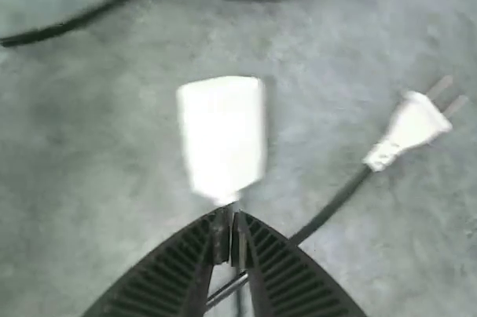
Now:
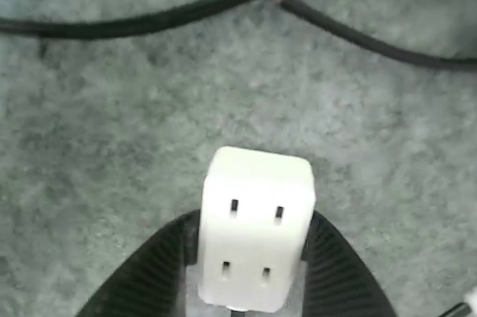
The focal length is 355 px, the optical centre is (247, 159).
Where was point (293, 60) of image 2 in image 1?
[187, 18]
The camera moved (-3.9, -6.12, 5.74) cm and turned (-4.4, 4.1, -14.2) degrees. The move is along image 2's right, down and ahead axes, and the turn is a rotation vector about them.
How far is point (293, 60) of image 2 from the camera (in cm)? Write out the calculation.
Match in image 1: (187, 18)
Lens distortion: small
Without the rotation = (187, 18) rotated by (4.4, -4.1, 14.2) degrees = (200, -31)
Disparity in x = 200 - 293 = -93 px
Pixels from centre = 200 - 247 = -47 px
Depth = (focal length × move right - pixels from centre × move ahead) / disparity = (355 × (-3.9) - (-47) × 5.74) / (-93) = (-1384.5 - (-269.78)) / (-93) = -1114.72 / (-93) = 12.0 cm
